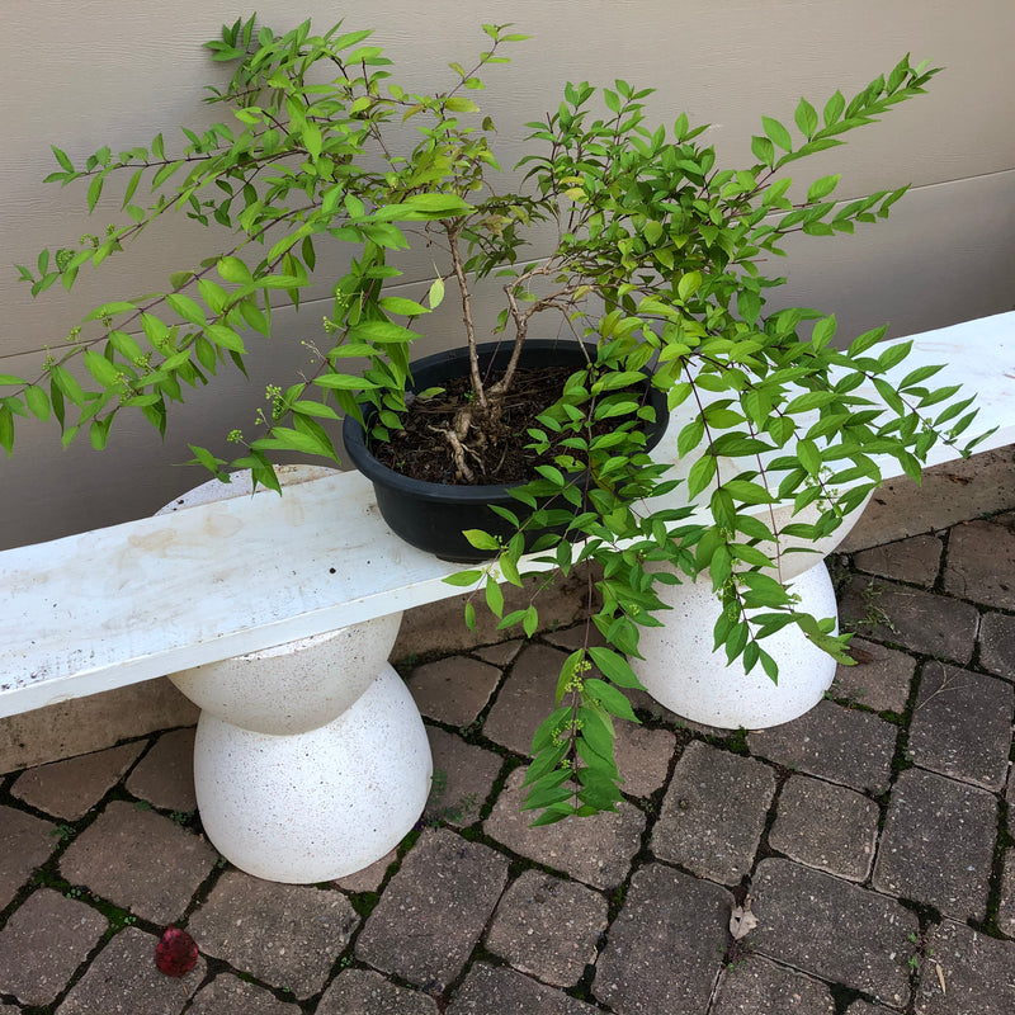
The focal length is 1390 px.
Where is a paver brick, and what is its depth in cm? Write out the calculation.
Location: (274, 930)
Endpoints: (193, 914), (347, 944)
Apparent size = sqrt((347 - 193)**2 + (944 - 914)**2) = 157 px
Actual size ~ 17.6 cm
Depth = focal length * actual size / apparent size = 1390 * 17.6 / 157 = 155.8 cm
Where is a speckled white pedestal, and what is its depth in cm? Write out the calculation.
Location: (305, 745)
Endpoints: (248, 478), (331, 878)
Apparent size = sqrt((331 - 248)**2 + (878 - 478)**2) = 409 px
Actual size ~ 45.3 cm
Depth = focal length * actual size / apparent size = 1390 * 45.3 / 409 = 154.0 cm
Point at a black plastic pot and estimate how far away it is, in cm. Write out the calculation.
Location: (452, 501)
Endpoints: (391, 527), (594, 349)
Apparent size = sqrt((594 - 391)**2 + (527 - 349)**2) = 270 px
Actual size ~ 26.2 cm
Depth = focal length * actual size / apparent size = 1390 * 26.2 / 270 = 134.9 cm
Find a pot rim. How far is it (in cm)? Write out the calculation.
Location: (445, 489)
Endpoints: (369, 478), (595, 347)
Apparent size = sqrt((595 - 369)**2 + (478 - 347)**2) = 261 px
Actual size ~ 24.6 cm
Depth = focal length * actual size / apparent size = 1390 * 24.6 / 261 = 131.0 cm
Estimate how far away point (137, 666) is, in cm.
134.3
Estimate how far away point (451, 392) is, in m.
1.485
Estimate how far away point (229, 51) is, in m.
1.420
